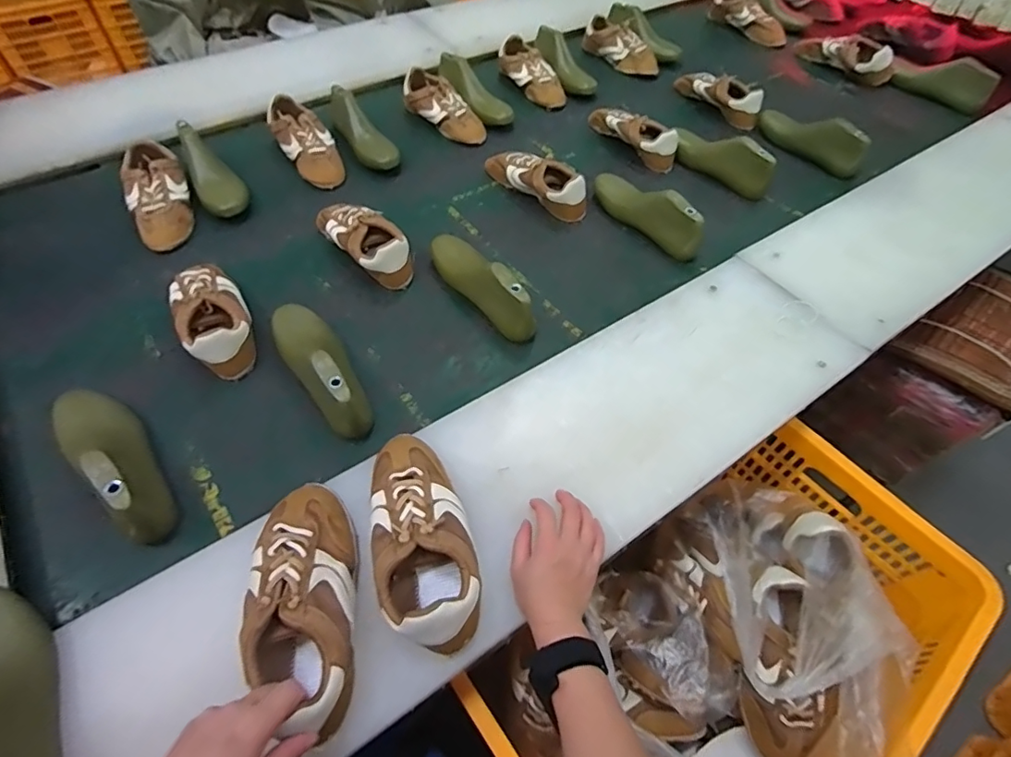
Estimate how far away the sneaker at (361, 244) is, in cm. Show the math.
Edges: (323, 208), (409, 284)
Physical size parallel to the image plane: about 18.7 cm
Size in the image = sqrt((409 - 323)^2 + (284 - 208)^2) = 115 px
Focal length: about 520 px
Distance from the camera = focal length * physical size / size in the image = 520 * 18.7 / 115 = 84.6 cm
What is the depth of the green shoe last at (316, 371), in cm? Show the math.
Edges: (280, 306), (370, 433)
Physical size parallel to the image plane: about 20.8 cm
Size in the image = sqrt((370 - 280)^2 + (433 - 306)^2) = 156 px
Distance from the camera = focal length * physical size / size in the image = 520 * 20.8 / 156 = 69.3 cm
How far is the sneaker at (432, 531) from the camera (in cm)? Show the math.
Edges: (405, 434), (439, 653)
Physical size parallel to the image plane: about 22.4 cm
Size in the image = sqrt((439 - 405)^2 + (653 - 434)^2) = 222 px
Distance from the camera = focal length * physical size / size in the image = 520 * 22.4 / 222 = 52.5 cm
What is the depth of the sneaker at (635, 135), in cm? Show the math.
Edges: (588, 115), (675, 156)
Physical size parallel to the image plane: about 19.9 cm
Size in the image = sqrt((675 - 588)^2 + (156 - 115)^2) = 96 px
Distance from the camera = focal length * physical size / size in the image = 520 * 19.9 / 96 = 107.8 cm
